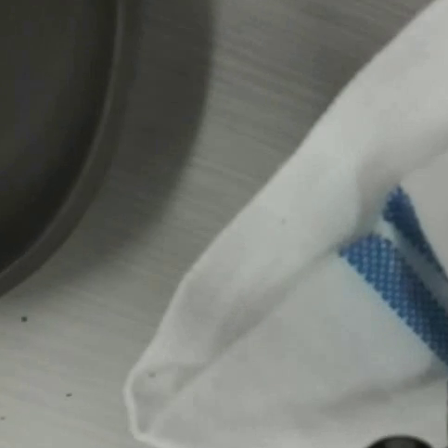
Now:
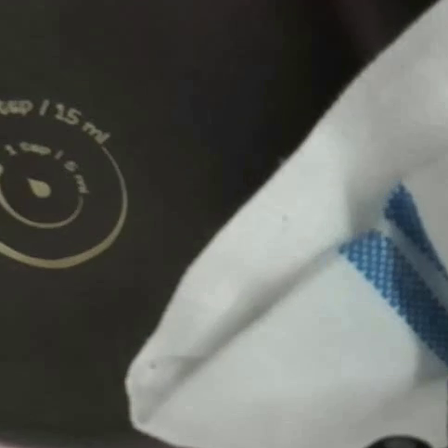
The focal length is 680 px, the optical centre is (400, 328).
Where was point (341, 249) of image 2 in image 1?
moved
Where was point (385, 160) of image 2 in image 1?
moved
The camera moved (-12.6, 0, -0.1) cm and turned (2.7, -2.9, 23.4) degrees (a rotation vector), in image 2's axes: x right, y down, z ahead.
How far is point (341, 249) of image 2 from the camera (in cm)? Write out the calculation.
In image 1: it moved, so can't triangulate
Depth ≈ 16.1 cm
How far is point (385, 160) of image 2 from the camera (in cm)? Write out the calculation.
In image 1: it moved, so can't triangulate
Depth ≈ 15.3 cm
